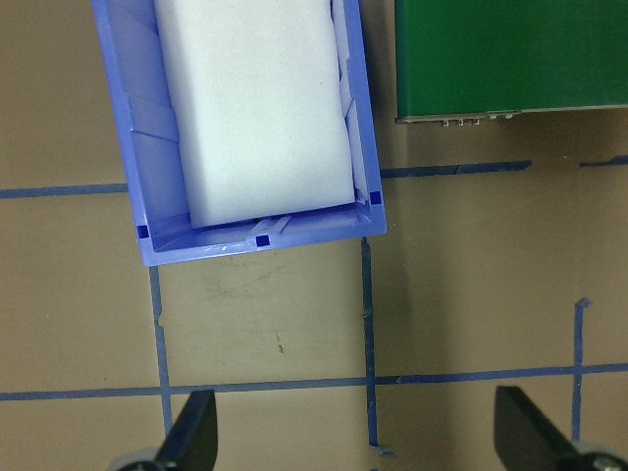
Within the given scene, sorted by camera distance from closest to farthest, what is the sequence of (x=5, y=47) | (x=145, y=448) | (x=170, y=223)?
(x=170, y=223) < (x=5, y=47) < (x=145, y=448)

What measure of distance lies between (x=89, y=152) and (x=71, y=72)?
0.281ft

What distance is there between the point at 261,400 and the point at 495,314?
28.7 centimetres

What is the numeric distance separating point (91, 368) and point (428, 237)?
0.417 metres

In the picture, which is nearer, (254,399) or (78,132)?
(78,132)

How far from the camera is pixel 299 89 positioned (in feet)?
1.460

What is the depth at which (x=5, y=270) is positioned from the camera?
1.692 ft

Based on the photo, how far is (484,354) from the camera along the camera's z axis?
520 mm

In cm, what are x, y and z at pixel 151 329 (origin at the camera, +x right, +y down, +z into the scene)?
(-19.2, 10.7, 52.3)

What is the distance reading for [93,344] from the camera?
0.527m

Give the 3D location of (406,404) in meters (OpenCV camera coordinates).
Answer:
(0.104, 0.197, 0.530)

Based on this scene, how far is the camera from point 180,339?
524 millimetres

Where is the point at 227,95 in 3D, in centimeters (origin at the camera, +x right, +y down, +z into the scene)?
(-8.9, -13.7, 44.4)

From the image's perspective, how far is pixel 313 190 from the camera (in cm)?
45.9

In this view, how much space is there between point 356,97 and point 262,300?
0.261 meters

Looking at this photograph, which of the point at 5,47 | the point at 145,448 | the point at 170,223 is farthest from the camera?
the point at 145,448

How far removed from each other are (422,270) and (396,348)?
9.6 cm

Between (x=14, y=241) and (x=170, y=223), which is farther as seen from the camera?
(x=14, y=241)

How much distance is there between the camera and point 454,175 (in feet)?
1.609

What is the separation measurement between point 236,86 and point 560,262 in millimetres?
394

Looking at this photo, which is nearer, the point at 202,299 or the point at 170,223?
the point at 170,223

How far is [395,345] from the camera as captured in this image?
520 millimetres

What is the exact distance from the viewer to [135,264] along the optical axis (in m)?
0.512
